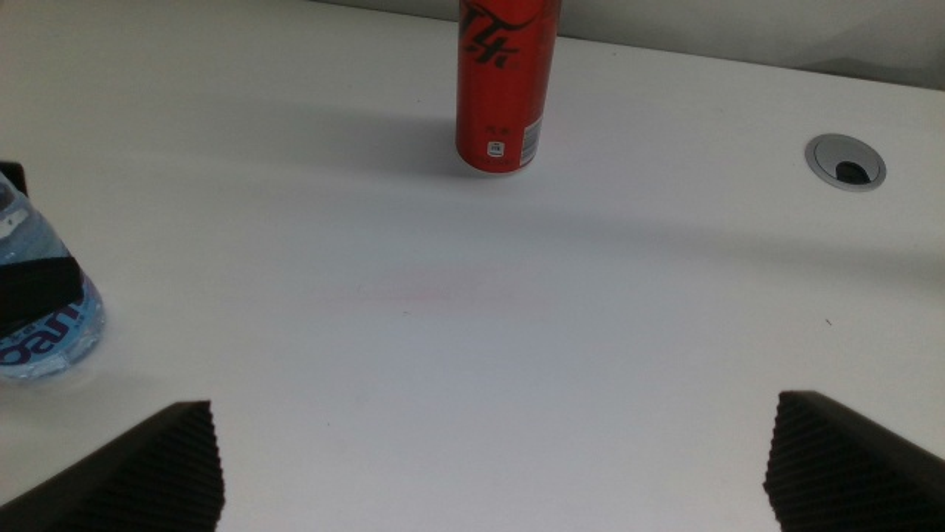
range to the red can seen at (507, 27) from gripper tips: 285 mm
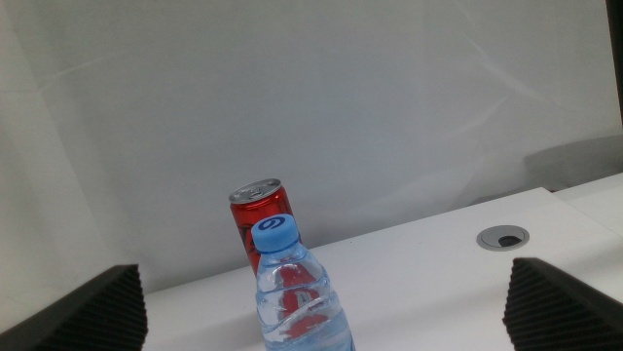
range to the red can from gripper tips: 301 mm
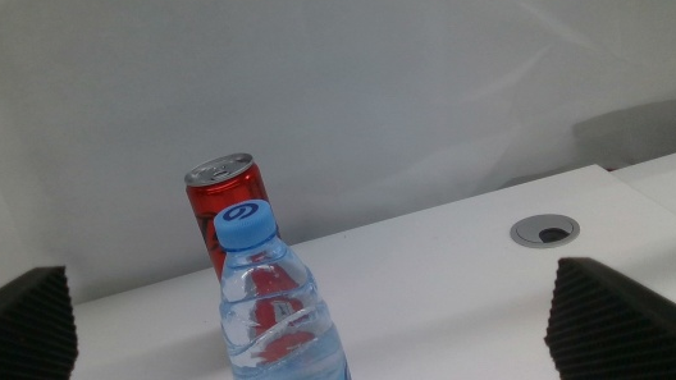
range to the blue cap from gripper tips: 177 mm
